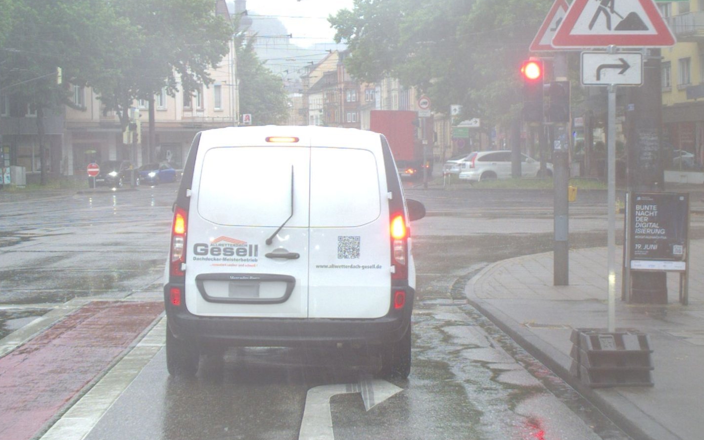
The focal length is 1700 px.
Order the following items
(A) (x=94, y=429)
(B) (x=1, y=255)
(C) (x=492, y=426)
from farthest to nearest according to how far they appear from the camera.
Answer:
(B) (x=1, y=255), (C) (x=492, y=426), (A) (x=94, y=429)

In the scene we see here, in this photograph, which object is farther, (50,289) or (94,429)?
(50,289)

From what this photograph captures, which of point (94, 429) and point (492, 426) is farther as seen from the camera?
point (492, 426)

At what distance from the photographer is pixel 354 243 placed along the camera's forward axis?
11.4 meters

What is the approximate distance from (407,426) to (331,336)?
1.30 m

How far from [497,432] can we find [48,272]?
410cm

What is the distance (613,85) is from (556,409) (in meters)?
2.14

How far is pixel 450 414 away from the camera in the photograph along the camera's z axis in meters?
11.1

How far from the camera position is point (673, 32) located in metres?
11.2

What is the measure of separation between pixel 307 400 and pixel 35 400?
1.85m

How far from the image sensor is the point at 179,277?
1148cm

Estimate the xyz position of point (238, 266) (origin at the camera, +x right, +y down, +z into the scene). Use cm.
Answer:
(-77, 31, 1140)

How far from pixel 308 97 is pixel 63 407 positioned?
2.61 metres

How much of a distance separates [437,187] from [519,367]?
4.32ft

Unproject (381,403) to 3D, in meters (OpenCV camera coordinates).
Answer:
(0.19, 1.19, 11.12)

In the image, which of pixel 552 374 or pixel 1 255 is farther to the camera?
pixel 1 255

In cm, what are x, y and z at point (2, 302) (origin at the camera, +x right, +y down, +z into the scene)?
(-272, 63, 1315)

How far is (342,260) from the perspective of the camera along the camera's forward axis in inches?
448

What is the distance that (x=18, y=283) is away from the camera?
13.3 metres

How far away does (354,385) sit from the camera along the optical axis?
11.6 metres

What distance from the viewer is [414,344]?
11432mm

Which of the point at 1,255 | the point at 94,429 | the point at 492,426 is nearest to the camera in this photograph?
the point at 94,429

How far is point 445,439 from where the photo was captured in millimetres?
9679
